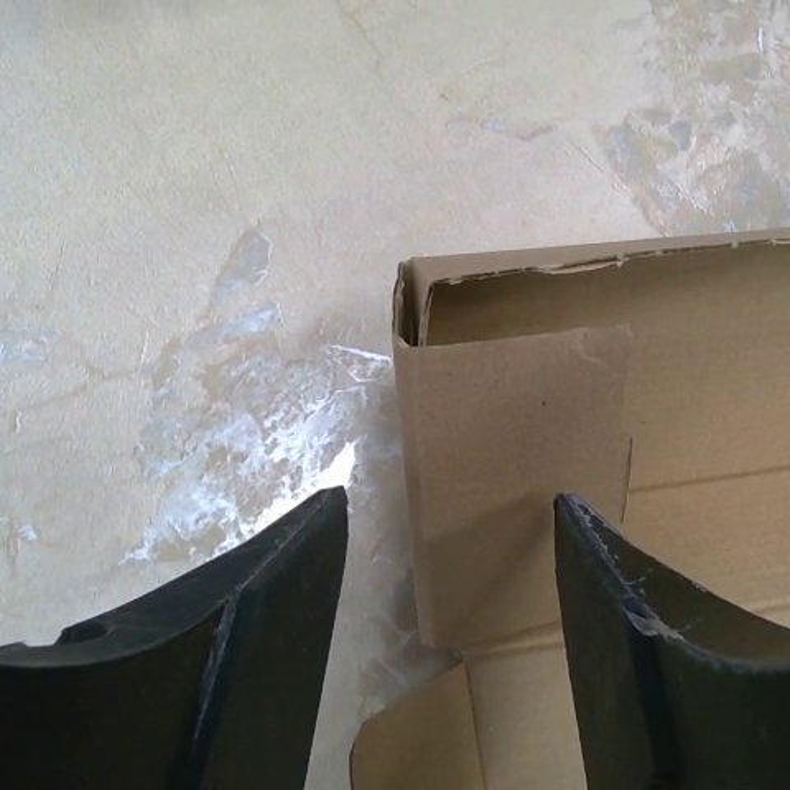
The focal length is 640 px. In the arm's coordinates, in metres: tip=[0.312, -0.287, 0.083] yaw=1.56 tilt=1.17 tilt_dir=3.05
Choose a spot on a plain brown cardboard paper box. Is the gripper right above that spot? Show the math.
Plain brown cardboard paper box: at (776, 399)
Where the gripper would land: (449, 506)
Gap right in the image ≈ 0.108 m
Gap up in the image ≈ 0.040 m
Image right, in the arm's axes = (cos(yaw), sin(yaw)) = (cos(1.56), sin(1.56)) = (0.011, 1.000)
Image up, in the arm's axes = (-sin(yaw), cos(yaw)) = (-1.000, 0.011)
Move = gap right · image right + gap up · image up = 0.108 · (0.011, 1.000) + 0.040 · (-1.000, 0.011) = (-0.039, 0.108) m
Target = tip + move = (0.312, -0.287) + (-0.039, 0.108) = (0.273, -0.179) m
Length of the move = √((-0.039)² + 0.108²) = 0.115 m
Lined up (within 0.02 m)? 0.115 ≥ 0.02, so no
